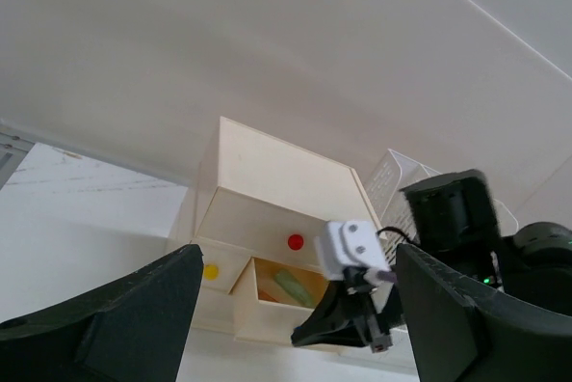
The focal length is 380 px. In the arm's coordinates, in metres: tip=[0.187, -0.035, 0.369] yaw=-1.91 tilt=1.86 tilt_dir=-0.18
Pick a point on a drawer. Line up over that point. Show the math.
Drawer: at (268, 311)
Spot straight below the gripper: below the picture
Gap right in the picture ≈ 0.071 m
Gap up in the picture ≈ 0.183 m
Picture right, in the arm's axes = (cos(yaw), sin(yaw)) = (cos(-1.91), sin(-1.91)) = (-0.333, -0.943)
Picture up, in the arm's axes = (-sin(yaw), cos(yaw)) = (0.943, -0.333)
Move = gap right × picture right + gap up × picture up = 0.071 × (-0.333, -0.943) + 0.183 × (0.943, -0.333) = (0.149, -0.128) m
Target = tip + move = (0.187, -0.035) + (0.149, -0.128) = (0.336, -0.163) m
Length of the move = √(0.149² + (-0.128)²) = 0.196 m
Lined up before the move (within 0.02 m)? 0.196 ≥ 0.02, so no
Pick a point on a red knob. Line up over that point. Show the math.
Red knob: at (296, 241)
Spot straight below the gripper: below the picture
Gap right in the picture ≈ 0.073 m
Gap up in the picture ≈ 0.242 m
Picture right, in the arm's axes = (cos(yaw), sin(yaw)) = (cos(-1.91), sin(-1.91)) = (-0.333, -0.943)
Picture up, in the arm's axes = (-sin(yaw), cos(yaw)) = (0.943, -0.333)
Move = gap right × picture right + gap up × picture up = 0.073 × (-0.333, -0.943) + 0.242 × (0.943, -0.333) = (0.204, -0.149) m
Target = tip + move = (0.187, -0.035) + (0.204, -0.149) = (0.391, -0.184) m
Length of the move = √(0.204² + (-0.149)²) = 0.253 m
Lined up before the move (within 0.02 m)? 0.253 ≥ 0.02, so no
